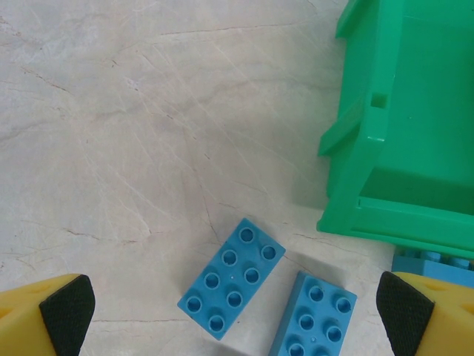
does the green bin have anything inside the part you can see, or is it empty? looks empty
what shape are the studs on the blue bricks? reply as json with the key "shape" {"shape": "round"}
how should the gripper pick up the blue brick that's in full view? line the fingers up with its two long sides and squeeze gently before lifting straight up.
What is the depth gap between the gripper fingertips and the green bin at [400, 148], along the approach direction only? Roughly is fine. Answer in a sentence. In the pointing direction, the distance still to close between the jaws and the green bin at [400, 148] is 12 centimeters.
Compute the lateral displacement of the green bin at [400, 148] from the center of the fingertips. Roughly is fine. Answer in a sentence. The TCP must translate sideways to align with the green bin at [400, 148], by 11 centimeters to the right.
